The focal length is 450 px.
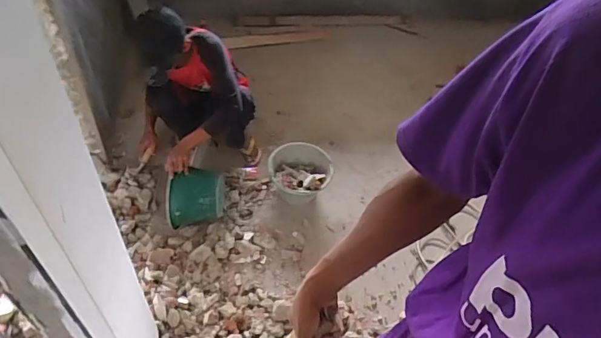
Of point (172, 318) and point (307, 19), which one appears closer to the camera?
point (172, 318)

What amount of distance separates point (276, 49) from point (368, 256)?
2187mm

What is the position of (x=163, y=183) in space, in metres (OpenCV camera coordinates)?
(-0.582, 0.061, 1.908)

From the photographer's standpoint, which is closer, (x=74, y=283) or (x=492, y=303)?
(x=492, y=303)

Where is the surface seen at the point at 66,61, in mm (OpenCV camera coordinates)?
(-794, -365, 1522)

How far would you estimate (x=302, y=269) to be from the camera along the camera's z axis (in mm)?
1710

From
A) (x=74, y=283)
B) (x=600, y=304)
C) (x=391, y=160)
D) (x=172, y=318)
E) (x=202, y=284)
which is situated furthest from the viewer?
(x=391, y=160)

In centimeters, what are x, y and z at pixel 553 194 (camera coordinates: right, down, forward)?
(14.3, 1.4, 25.3)

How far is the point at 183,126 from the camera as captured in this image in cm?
186.4

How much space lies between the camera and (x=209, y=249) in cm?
170.7

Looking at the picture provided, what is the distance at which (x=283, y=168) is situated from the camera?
196.7 centimetres

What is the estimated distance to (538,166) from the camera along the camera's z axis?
0.26 m

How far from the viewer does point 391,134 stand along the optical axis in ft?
6.89

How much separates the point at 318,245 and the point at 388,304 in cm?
34.2

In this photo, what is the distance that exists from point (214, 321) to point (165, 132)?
2.652 feet

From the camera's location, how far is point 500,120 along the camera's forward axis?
28.8cm

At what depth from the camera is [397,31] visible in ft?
8.77

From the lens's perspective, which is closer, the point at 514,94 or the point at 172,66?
the point at 514,94

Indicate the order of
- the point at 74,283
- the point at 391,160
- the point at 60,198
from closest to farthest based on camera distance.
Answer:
the point at 74,283 < the point at 60,198 < the point at 391,160

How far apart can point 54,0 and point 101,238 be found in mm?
904

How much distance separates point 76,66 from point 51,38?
0.15 metres

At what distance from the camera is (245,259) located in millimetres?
1738

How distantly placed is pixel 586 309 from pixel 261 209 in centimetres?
167.5
